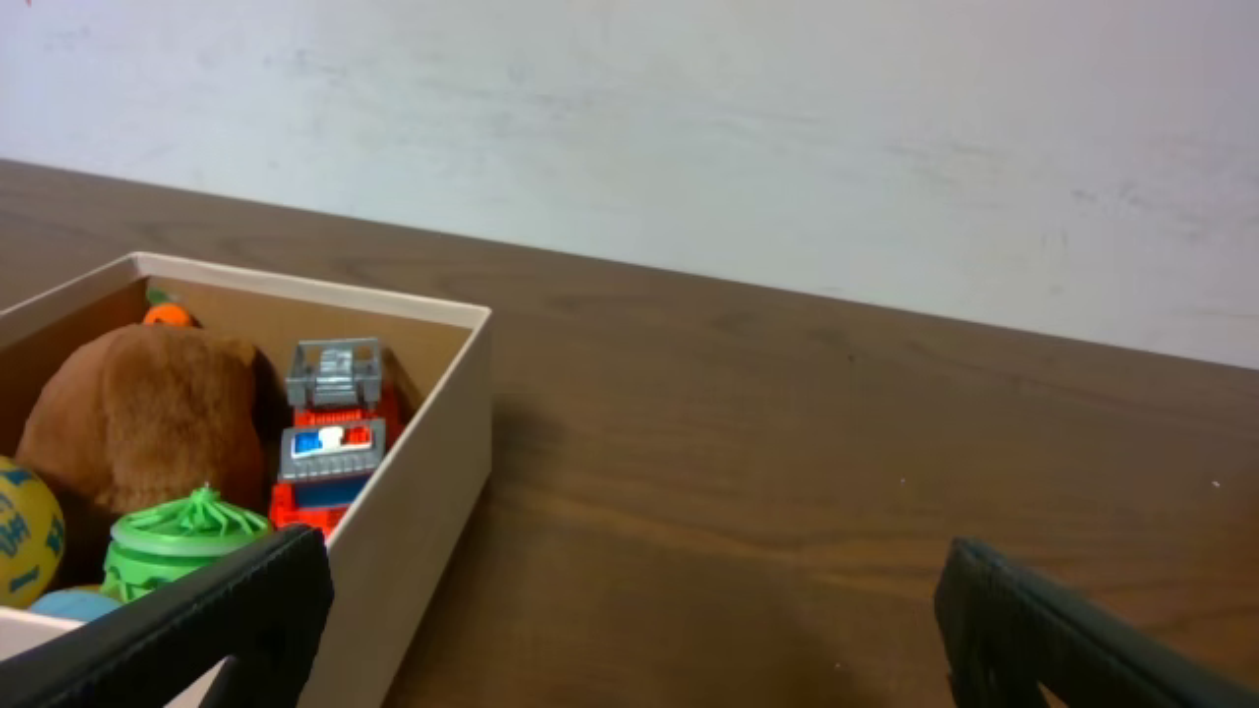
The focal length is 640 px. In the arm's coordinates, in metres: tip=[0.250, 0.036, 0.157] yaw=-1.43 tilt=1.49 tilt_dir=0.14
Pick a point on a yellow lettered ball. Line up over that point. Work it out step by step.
Yellow lettered ball: at (32, 522)
Going straight down, the gripper lands: below the image
Error right in the image ≈ -0.185 m
Error up in the image ≈ 0.083 m
Image right, in the arm's axes = (cos(yaw), sin(yaw)) = (cos(-1.43), sin(-1.43)) = (0.140, -0.990)
Image up, in the arm's axes = (-sin(yaw), cos(yaw)) = (0.990, 0.140)
Move = error right × image right + error up × image up = -0.185 × (0.140, -0.990) + 0.083 × (0.990, 0.140) = (0.056, 0.195) m
Goal = tip + move = (0.250, 0.036) + (0.056, 0.195) = (0.306, 0.231) m
Distance to move = √(0.056² + 0.195²) = 0.203 m
Lined up already (within 0.02 m)? 0.203 ≥ 0.02, so no
